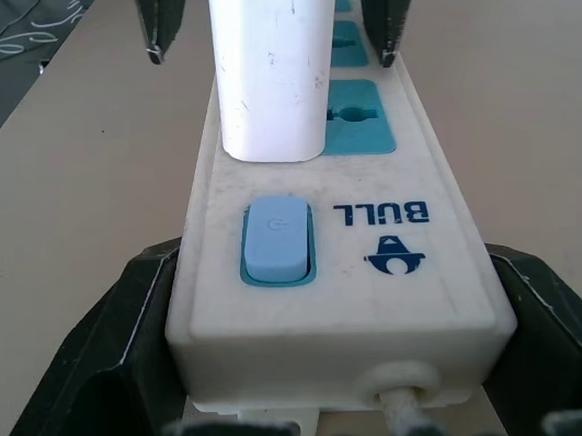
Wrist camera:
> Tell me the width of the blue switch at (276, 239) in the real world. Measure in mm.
12mm.
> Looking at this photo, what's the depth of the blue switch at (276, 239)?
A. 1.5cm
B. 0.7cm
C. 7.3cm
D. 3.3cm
C
